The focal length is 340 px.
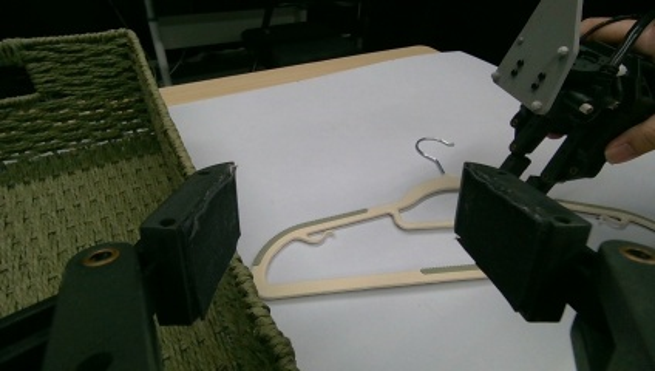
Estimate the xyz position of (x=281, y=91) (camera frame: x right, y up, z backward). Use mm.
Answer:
(-65, 138, -497)

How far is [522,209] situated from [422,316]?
0.626 ft

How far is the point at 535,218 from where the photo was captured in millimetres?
74

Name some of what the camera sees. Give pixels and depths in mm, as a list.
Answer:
- woven basket (70, 178): 322 mm

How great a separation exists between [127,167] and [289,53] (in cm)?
86.3

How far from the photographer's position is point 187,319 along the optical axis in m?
0.075

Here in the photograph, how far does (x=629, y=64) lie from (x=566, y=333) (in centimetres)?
19.2

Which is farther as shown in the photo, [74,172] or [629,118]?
[74,172]

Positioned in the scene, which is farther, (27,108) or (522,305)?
(27,108)

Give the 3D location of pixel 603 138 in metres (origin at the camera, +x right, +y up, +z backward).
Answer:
(0.193, 0.032, -0.230)

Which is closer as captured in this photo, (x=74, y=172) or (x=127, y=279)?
(x=127, y=279)

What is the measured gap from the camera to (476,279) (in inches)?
10.74

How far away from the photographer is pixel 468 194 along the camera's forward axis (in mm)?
99

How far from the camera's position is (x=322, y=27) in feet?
4.403

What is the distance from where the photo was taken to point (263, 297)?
24.3 centimetres

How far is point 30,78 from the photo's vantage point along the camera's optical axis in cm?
30.3

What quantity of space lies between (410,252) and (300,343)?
0.397 ft

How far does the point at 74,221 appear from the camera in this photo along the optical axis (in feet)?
0.927
